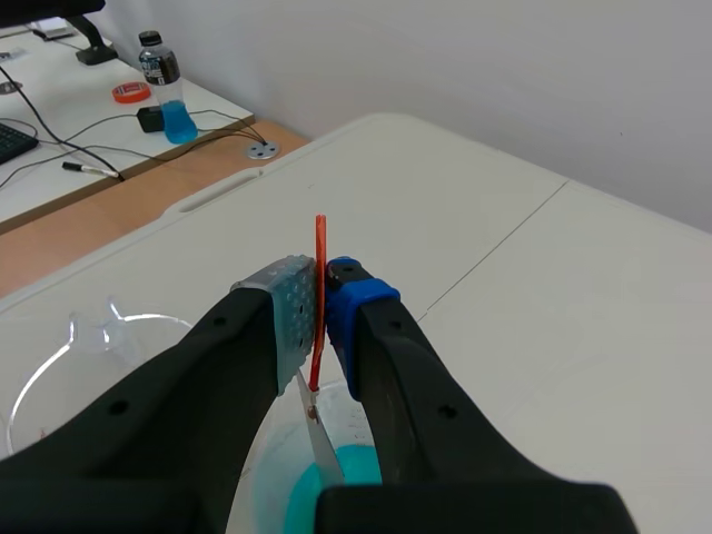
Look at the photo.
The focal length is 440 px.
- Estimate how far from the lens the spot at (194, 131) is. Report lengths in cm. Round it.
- 98 centimeters
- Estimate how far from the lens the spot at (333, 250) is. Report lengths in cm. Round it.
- 41 centimeters
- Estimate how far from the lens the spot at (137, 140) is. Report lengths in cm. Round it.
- 97 centimeters
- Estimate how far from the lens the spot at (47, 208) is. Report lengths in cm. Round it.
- 81 centimeters
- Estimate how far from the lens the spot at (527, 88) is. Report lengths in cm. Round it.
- 58 centimeters
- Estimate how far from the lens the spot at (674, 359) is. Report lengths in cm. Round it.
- 32 centimeters
